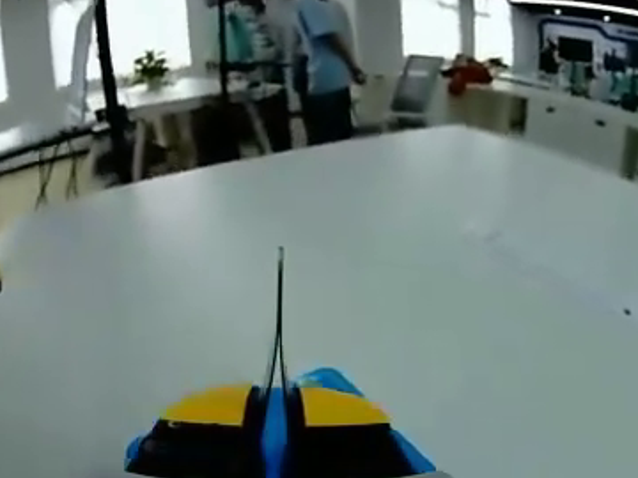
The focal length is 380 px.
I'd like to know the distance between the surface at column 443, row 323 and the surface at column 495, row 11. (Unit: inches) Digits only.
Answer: 257.1
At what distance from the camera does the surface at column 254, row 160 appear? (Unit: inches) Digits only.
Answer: 28.1
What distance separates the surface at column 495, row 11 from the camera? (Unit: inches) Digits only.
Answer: 190.6
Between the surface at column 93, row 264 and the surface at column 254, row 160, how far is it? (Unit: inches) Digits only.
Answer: 16.1
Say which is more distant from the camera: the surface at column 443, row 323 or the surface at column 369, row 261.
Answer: surface at column 369, row 261
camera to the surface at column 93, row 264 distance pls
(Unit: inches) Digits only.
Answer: 14.8
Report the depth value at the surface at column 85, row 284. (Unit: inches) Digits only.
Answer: 13.5
